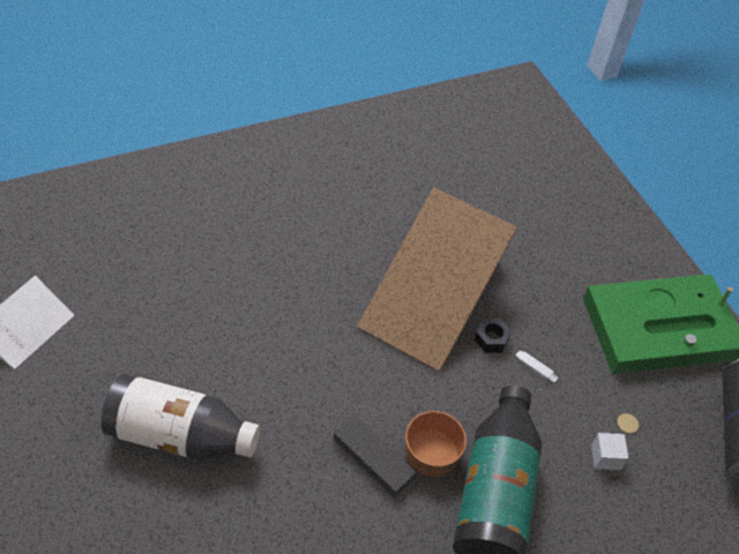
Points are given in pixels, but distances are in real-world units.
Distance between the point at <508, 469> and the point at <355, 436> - 0.149 m
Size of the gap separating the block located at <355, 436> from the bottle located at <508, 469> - 0.046 m
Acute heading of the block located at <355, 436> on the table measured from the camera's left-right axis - 45 degrees
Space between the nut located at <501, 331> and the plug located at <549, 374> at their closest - 0.014 m
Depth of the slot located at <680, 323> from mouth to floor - 0.011 m
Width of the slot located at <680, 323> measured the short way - 0.018 m
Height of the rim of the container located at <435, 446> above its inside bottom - 0.029 m
